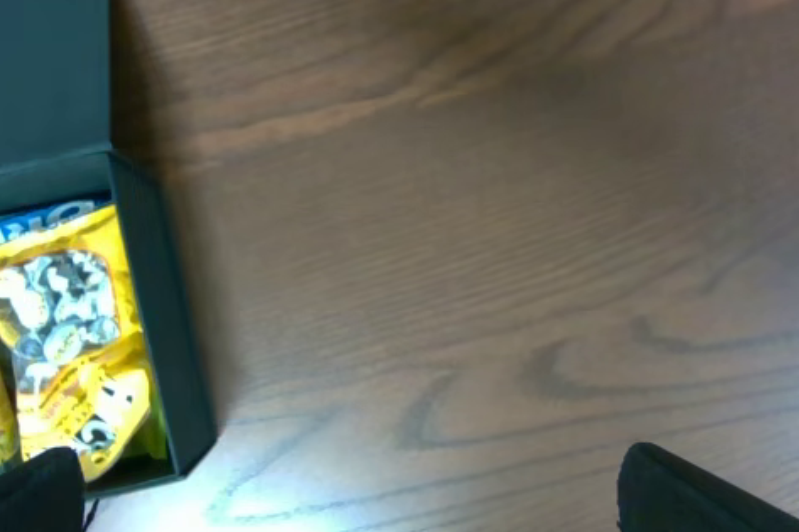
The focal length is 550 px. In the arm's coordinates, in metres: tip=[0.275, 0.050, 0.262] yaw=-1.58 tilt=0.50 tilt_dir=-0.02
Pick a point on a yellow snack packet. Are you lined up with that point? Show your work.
Yellow snack packet: pixel (46, 282)
Going straight down, the gripper lands at: (343, 368)
Error right in the picture: about -0.168 m
Error up in the picture: about 0.051 m
Picture right, in the arm's axes = (cos(yaw), sin(yaw)) = (cos(-1.58), sin(-1.58)) = (-0.009, -1.000)
Picture up, in the arm's axes = (-sin(yaw), cos(yaw)) = (1.000, -0.009)
Move = error right * picture right + error up * picture up = -0.168 * (-0.009, -1.000) + 0.051 * (1.000, -0.009) = (0.053, 0.168) m
Goal = tip + move = (0.275, 0.050) + (0.053, 0.168) = (0.328, 0.218) m
Distance to move = sqrt(0.053^2 + 0.168^2) = 0.176 m
Lined up (within 0.02 m)? 0.176 >= 0.02, so no
